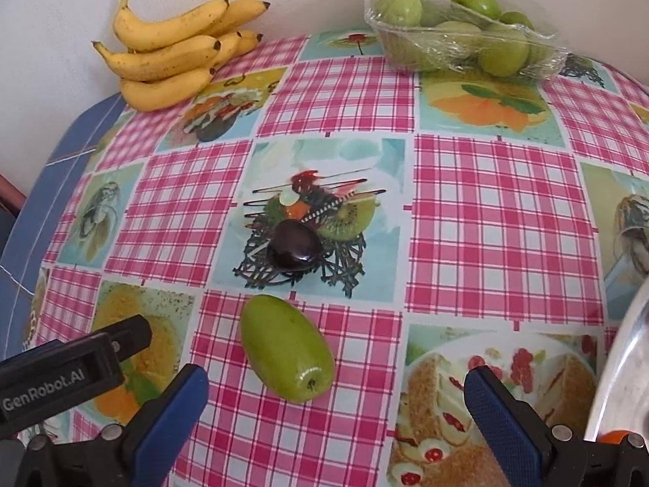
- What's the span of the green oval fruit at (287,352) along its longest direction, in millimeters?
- 56 millimeters, roughly.
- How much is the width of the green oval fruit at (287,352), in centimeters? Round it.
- 3 centimeters or so.
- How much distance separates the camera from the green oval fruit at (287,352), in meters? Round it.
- It's about 0.13 meters away.
